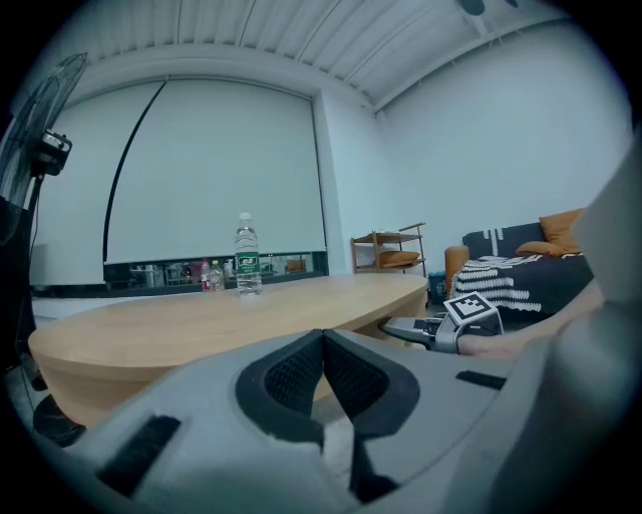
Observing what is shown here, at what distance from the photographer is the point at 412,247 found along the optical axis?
5.528 ft

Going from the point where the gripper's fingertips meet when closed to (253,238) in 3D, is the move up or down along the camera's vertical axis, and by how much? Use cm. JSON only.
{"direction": "up", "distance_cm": 10.3}

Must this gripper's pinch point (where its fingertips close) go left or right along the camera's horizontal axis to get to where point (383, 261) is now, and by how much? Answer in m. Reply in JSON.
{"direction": "right", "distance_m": 0.506}

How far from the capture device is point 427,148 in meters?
1.396

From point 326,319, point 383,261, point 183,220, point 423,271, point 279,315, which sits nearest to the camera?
point 326,319

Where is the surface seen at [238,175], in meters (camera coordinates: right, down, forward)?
(-0.657, -0.639, 1.012)

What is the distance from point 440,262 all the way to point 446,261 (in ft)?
2.379

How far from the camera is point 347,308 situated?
228 millimetres

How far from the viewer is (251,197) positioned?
106.2cm

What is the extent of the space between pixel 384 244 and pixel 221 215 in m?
1.501

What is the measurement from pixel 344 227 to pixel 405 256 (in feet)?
1.893

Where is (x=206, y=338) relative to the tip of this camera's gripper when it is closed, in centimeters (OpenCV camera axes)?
(-14.3, 4.1, 2.8)

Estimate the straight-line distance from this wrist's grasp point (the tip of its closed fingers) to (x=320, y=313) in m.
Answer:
0.113

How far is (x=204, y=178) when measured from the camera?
87.5 centimetres

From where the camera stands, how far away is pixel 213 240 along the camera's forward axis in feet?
2.977

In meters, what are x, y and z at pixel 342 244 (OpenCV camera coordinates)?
(0.163, -0.102, 1.231)

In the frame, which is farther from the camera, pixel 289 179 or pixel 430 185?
pixel 430 185

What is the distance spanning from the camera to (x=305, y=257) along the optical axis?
5.075ft

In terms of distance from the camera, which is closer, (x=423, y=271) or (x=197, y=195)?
(x=197, y=195)

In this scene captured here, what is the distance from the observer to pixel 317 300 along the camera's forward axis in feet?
0.983

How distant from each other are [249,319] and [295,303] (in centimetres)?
10.2

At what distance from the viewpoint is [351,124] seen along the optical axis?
1463mm

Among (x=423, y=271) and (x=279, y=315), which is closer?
(x=279, y=315)

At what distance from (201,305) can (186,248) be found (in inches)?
32.29

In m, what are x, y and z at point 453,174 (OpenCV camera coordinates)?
(1.435, -0.907, 1.228)

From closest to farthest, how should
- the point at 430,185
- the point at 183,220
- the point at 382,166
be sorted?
the point at 183,220, the point at 430,185, the point at 382,166

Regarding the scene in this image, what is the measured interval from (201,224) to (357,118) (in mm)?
2157
